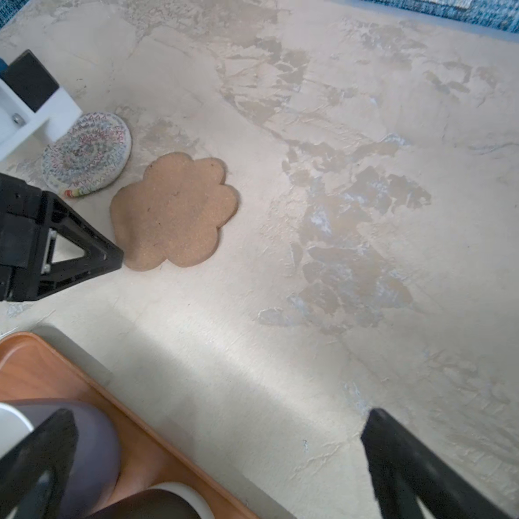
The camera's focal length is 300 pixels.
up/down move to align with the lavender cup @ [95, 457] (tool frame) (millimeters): 106 down
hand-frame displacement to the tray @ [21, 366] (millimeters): 173 to the left, then 109 down, then 136 forward
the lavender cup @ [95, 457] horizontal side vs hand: left
